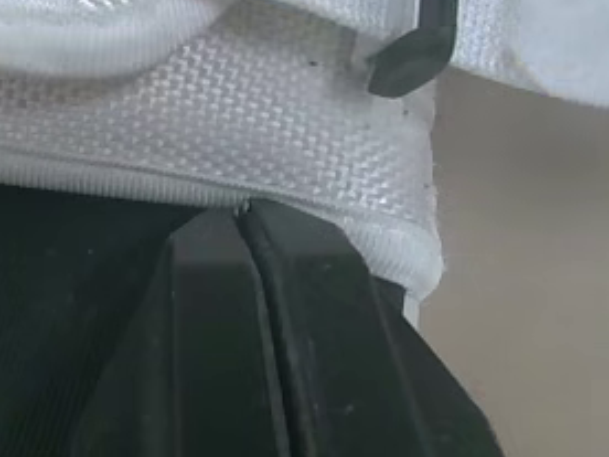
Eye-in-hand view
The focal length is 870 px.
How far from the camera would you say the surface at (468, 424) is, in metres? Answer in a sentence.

Seen from the camera, the surface at (468, 424) lies at a depth of 0.065 m.

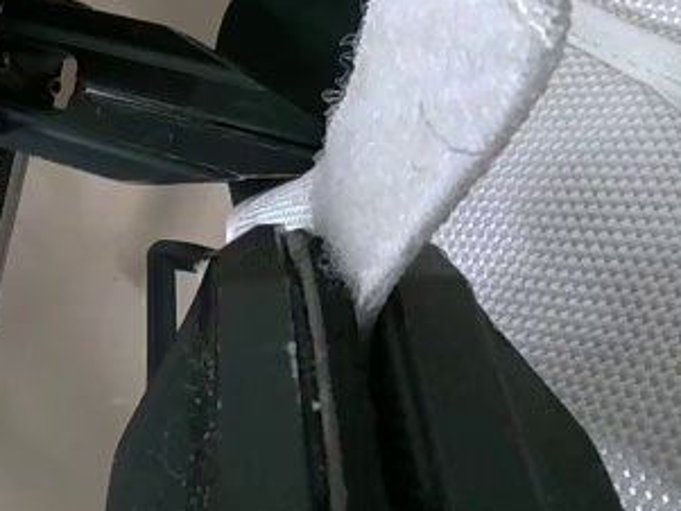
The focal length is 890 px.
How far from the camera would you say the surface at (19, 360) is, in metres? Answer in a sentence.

Seen from the camera, the surface at (19, 360) lies at a depth of 0.253 m.

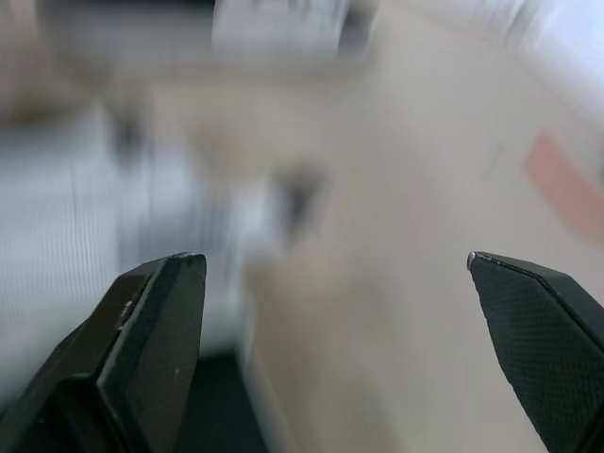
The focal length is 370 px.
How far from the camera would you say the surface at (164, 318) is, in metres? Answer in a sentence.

Seen from the camera, the surface at (164, 318) lies at a depth of 0.068 m.

